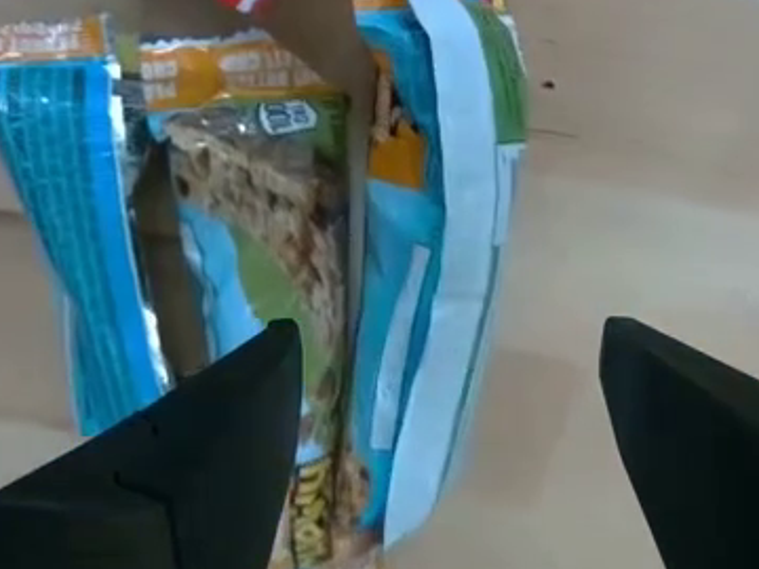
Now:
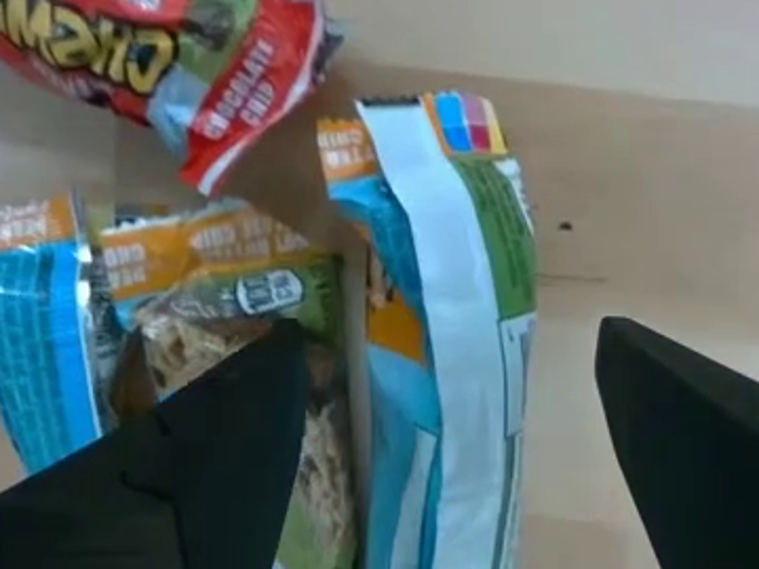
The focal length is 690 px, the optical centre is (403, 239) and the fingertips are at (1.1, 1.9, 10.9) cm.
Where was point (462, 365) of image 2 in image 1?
[463, 175]
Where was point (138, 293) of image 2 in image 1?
[168, 108]
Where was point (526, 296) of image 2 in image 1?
[518, 127]
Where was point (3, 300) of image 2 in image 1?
[39, 104]
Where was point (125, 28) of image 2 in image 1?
out of view
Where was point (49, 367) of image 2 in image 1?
[83, 169]
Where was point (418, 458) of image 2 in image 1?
[412, 272]
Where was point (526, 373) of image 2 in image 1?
[513, 195]
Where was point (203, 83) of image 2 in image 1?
out of view
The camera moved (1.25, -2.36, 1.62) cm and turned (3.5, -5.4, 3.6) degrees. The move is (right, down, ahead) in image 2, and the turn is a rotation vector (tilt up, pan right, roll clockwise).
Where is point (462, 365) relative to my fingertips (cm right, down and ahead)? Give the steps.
Same point in image 1: (463, 175)
Lens distortion: small
Corrected for the turn = (463, 175) rotated by (-3.5, 5.4, -3.6) degrees = (526, 211)
Shift in y = 211 - 365 = -154 px
Pixels from centre = 211 - 239 = -28 px
Depth = (focal length * move down - pixels from centre * move ahead) / shift = (690 * (-2.36) - (-28) * 1.62) / (-154) = (-1628.4 - (-45.36)) / (-154) = -1583.04 / (-154) = 10.3 cm
Right of the camera = (x - centre x) * depth / focal length = (462 - 403) * 10.3 / 690 = 0.9 cm
Down from the camera = (y - centre y) * depth / focal length = (365 - 239) * 10.3 / 690 = 1.9 cm
Offset = (right, down, depth) - fingertips = (0.9, 1.9, 10.3) - (1.1, 1.9, 10.9) = (-0.2, 0.0, -0.6) cm
Would the fingertips close on that exact spot? yes
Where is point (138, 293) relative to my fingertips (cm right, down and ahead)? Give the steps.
Same point in image 1: (168, 108)
Lens distortion: small
Corrected for the turn = (168, 108) rotated by (-3.5, 5.4, -3.6) degrees = (234, 167)
Shift in y = 167 - 293 = -126 px
Pixels from centre = 167 - 239 = -72 px
Depth = (focal length * move down - pixels from centre * move ahead) / shift = (690 * (-2.36) - (-72) * 1.62) / (-126) = (-1628.4 - (-116.64)) / (-126) = -1511.76 / (-126) = 12.0 cm
Right of the camera = (x - centre x) * depth / focal length = (138 - 403) * 12.0 / 690 = -4.6 cm
Down from the camera = (y - centre y) * depth / focal length = (293 - 239) * 12.0 / 690 = 0.9 cm
Offset = (right, down, depth) - fingertips = (-4.6, 0.9, 12.0) - (1.1, 1.9, 10.9) = (-5.7, -1.0, 1.1) cm
Would the fingertips close on that exact spot? no
